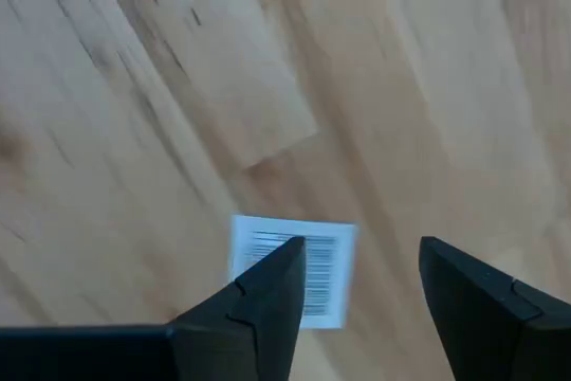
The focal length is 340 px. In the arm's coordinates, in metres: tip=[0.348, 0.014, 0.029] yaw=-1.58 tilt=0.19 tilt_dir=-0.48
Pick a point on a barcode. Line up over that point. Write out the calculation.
Barcode: pixel (321, 273)
Spot straight below the gripper: (352, 216)
Error right in the picture ~ -0.013 m
Error up in the picture ~ -0.026 m
Picture right, in the arm's axes = (cos(yaw), sin(yaw)) = (cos(-1.58), sin(-1.58)) = (-0.009, -1.000)
Picture up, in the arm's axes = (-sin(yaw), cos(yaw)) = (1.000, -0.009)
Move = error right * picture right + error up * picture up = -0.013 * (-0.009, -1.000) + (-0.026) * (1.000, -0.009) = (-0.026, 0.013) m
Goal = tip + move = (0.348, 0.014) + (-0.026, 0.013) = (0.322, 0.027) m
Distance to move = sqrt((-0.026)**2 + 0.013**2) = 0.029 m
Already lined up (within 0.02 m)? 0.029 >= 0.02, so no
